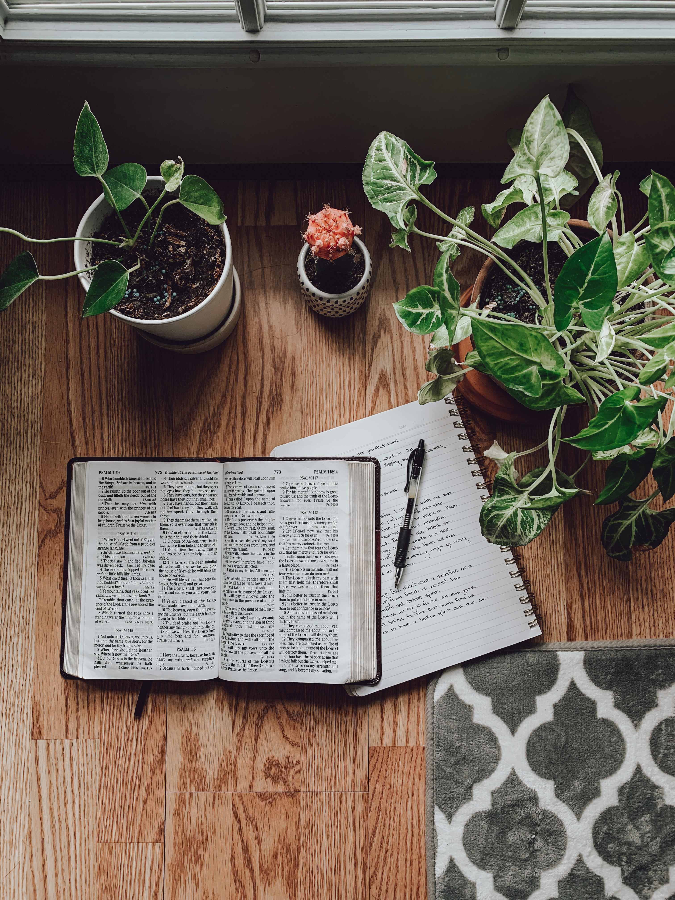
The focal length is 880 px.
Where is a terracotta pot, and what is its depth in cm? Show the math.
Pixel: (487, 384)
Endpoints: (487, 413), (571, 219)
Size in the image = √((571 - 487)² + (413 - 219)²) = 211 px
True size ≈ 19.1 cm
Distance = focal length · true size / size in the image = 880 · 19.1 / 211 = 79.7 cm
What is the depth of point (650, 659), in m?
0.840
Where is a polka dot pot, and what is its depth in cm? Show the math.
Pixel: (335, 299)
Endpoints: (302, 293), (369, 284)
Size in the image = √((369 - 302)² + (293 - 284)²) = 68 px
True size ≈ 6.3 cm
Distance = focal length · true size / size in the image = 880 · 6.3 / 68 = 81.5 cm
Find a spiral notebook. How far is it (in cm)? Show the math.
Pixel: (441, 551)
Endpoints: (392, 410), (465, 659)
Size in the image = √((465 - 392)² + (659 - 410)²) = 259 px
True size ≈ 24.9 cm
Distance = focal length · true size / size in the image = 880 · 24.9 / 259 = 84.6 cm
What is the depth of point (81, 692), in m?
0.851
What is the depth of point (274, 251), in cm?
87.6
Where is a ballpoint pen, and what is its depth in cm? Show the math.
Pixel: (409, 513)
Endpoints: (396, 588), (421, 441)
Size in the image = √((421 - 396)² + (588 - 441)²) = 149 px
True size ≈ 14.3 cm
Distance = focal length · true size / size in the image = 880 · 14.3 / 149 = 84.5 cm
